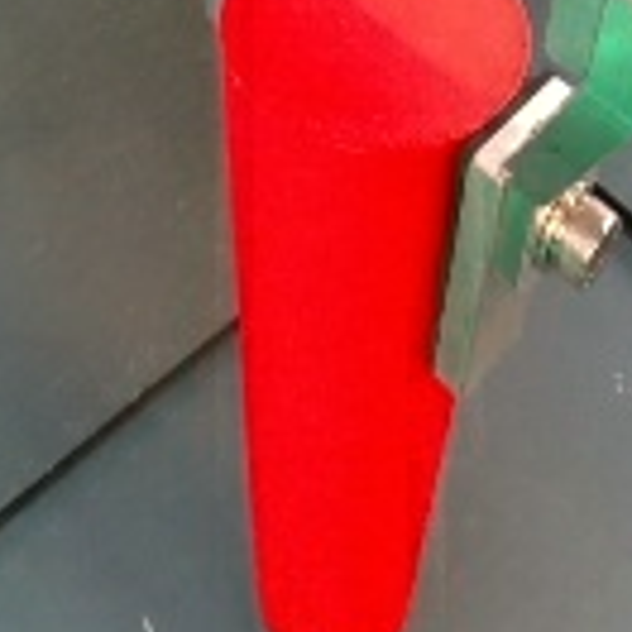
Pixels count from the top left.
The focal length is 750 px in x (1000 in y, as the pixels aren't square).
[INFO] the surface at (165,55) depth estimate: 269 mm.
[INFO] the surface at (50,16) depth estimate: 249 mm.
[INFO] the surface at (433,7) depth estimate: 126 mm.
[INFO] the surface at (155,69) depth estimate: 267 mm.
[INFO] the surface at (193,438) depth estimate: 266 mm.
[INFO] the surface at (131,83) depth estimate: 263 mm.
